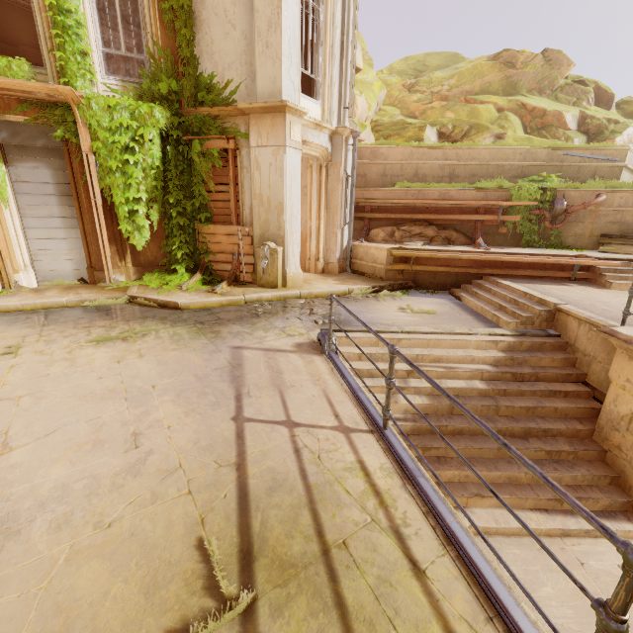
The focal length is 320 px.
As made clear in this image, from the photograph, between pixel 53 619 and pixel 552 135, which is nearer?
pixel 53 619

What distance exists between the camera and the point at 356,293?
9.18 metres

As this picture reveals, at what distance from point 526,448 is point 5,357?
821 cm

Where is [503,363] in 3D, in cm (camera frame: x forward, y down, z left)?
(609, 90, -361)

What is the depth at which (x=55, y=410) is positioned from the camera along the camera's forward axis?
3.65 meters

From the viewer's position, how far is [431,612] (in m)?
1.89

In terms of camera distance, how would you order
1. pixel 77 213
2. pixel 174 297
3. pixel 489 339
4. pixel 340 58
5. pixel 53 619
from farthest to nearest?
1. pixel 340 58
2. pixel 77 213
3. pixel 174 297
4. pixel 489 339
5. pixel 53 619

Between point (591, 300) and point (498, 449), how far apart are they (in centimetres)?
461

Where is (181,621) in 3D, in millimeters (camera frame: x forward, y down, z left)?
(1819, 1754, 776)

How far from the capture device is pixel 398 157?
484 inches

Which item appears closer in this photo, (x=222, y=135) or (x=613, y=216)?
(x=222, y=135)

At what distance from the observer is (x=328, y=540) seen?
2287 mm

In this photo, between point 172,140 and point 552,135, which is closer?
point 172,140

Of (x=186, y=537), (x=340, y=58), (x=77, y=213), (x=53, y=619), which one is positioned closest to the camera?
(x=53, y=619)

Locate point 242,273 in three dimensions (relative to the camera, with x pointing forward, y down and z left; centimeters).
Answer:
(932, -127, 217)

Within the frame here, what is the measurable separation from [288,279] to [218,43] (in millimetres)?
6084

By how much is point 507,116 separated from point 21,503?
76.8 feet

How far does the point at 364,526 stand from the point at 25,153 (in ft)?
34.9

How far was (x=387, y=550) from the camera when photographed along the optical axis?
2230 mm

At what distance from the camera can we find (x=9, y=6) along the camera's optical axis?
10.7 meters

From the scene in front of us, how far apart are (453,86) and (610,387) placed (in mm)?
22953

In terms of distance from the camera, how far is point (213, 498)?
259 cm

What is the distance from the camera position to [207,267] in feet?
31.2
